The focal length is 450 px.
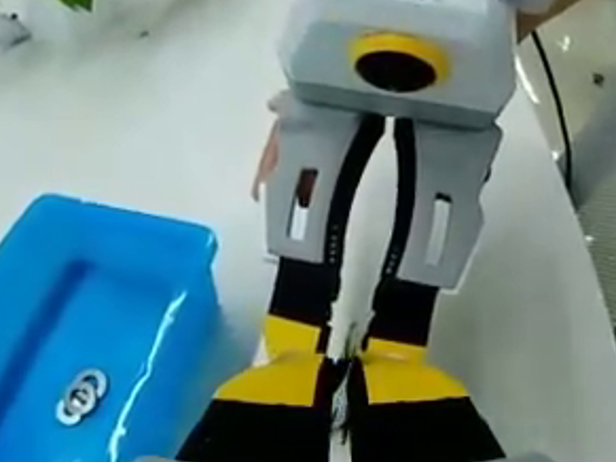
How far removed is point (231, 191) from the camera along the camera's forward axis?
0.32m

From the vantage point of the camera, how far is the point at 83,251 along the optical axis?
0.26m

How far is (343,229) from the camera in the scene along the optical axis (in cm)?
16.9

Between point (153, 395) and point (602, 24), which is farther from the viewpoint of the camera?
point (602, 24)

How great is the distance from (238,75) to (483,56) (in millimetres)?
381

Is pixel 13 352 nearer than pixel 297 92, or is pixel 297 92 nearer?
pixel 297 92

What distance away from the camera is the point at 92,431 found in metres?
0.19

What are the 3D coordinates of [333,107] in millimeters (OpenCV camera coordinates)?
(9, -46, 161)

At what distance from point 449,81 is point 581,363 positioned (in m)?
0.19

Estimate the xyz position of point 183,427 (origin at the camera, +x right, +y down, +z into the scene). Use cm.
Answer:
(-6.2, 9.9, 20.1)

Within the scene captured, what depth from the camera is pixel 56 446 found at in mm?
182

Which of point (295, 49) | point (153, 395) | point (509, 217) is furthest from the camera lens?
point (509, 217)

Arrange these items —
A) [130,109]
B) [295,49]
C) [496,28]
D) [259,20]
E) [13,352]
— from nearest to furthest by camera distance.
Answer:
[496,28]
[295,49]
[13,352]
[130,109]
[259,20]

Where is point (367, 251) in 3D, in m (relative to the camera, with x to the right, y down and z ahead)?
(0.037, 0.013, 0.280)

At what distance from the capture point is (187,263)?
23.4 cm

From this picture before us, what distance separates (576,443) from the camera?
7.06 inches

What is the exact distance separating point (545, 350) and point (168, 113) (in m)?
0.36

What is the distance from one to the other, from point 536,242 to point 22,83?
573mm

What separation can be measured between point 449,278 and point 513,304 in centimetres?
12.0

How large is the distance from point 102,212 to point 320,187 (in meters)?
0.14

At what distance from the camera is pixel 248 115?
39.1cm

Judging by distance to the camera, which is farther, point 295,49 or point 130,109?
point 130,109

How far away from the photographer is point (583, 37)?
2490 millimetres
